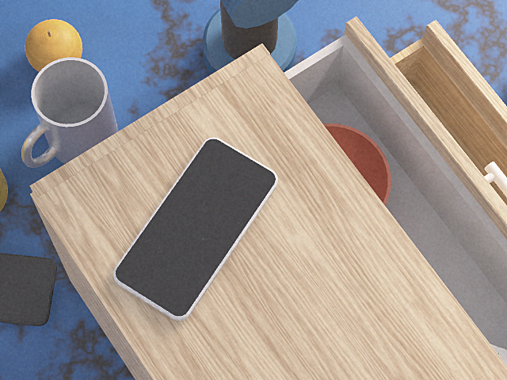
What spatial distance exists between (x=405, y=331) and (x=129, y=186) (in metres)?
0.260

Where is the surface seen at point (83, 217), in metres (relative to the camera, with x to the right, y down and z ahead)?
(-0.142, 0.023, 1.099)

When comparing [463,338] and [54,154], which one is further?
[54,154]

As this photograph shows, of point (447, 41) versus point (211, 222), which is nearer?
point (211, 222)

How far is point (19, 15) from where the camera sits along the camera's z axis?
4.778ft

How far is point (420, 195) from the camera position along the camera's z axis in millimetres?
1234

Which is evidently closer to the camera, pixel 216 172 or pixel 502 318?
pixel 216 172

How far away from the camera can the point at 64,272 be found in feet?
4.439

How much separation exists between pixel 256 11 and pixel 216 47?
151 millimetres

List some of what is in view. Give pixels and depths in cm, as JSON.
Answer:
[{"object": "mug", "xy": [70, 104], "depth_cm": 140.9}]

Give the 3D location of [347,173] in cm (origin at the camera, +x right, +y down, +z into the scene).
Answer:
(7.9, -1.4, 111.2)

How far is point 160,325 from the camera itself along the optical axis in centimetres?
106.6

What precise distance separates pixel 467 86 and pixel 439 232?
0.173 metres

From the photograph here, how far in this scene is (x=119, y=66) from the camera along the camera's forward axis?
1.435 m

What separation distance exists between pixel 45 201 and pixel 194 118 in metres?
0.145

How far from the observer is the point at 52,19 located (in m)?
1.403

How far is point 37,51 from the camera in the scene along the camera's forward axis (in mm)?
1385

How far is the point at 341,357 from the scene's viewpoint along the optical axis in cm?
105.7
